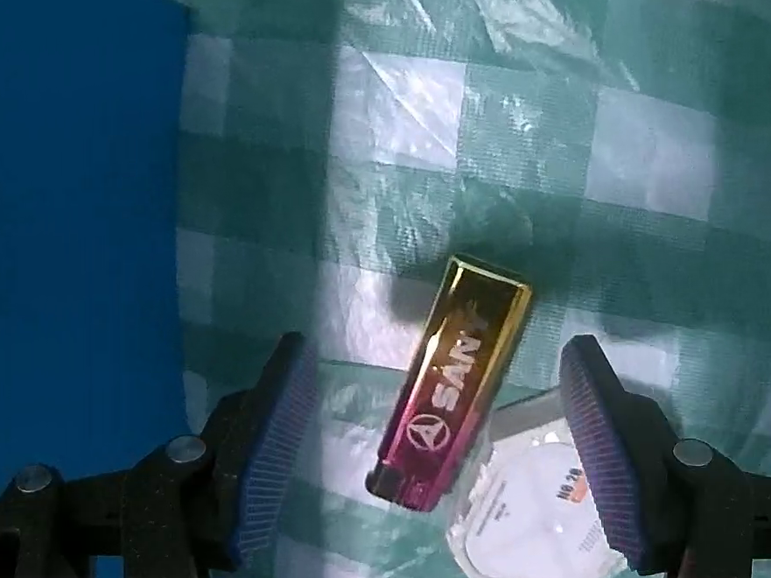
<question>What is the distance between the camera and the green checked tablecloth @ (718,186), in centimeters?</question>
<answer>12.9 centimeters</answer>
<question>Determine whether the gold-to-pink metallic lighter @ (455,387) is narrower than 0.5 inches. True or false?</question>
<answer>false</answer>
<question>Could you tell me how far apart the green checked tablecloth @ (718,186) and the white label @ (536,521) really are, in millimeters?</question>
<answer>103 millimeters</answer>
